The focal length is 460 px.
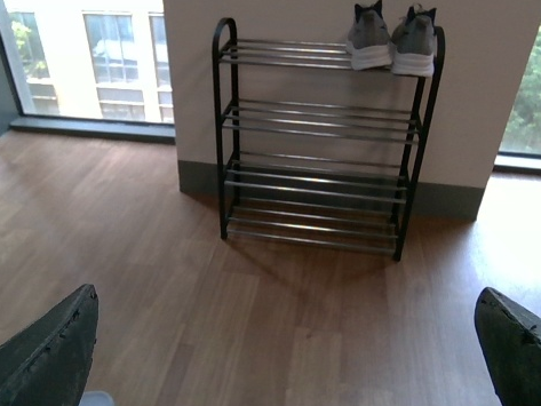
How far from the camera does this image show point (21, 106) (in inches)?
71.70

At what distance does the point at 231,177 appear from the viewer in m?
1.35

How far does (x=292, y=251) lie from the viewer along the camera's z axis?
3.890ft

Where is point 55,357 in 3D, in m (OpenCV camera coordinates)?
(-0.038, 0.027, 0.078)

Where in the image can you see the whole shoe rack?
(318, 108)

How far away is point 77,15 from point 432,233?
1435mm

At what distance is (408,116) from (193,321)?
2.531 ft

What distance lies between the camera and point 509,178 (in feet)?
4.97

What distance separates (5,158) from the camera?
1558 millimetres

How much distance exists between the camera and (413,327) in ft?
3.24

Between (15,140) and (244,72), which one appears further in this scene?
(15,140)

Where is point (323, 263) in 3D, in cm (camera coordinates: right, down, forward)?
(13.0, 15.1, 114.7)

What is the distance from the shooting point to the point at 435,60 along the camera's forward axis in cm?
95.5

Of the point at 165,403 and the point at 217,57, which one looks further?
the point at 217,57

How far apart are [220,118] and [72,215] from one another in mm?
521

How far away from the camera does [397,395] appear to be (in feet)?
2.82

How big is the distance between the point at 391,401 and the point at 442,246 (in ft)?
1.66

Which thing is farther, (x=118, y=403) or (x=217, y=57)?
(x=217, y=57)
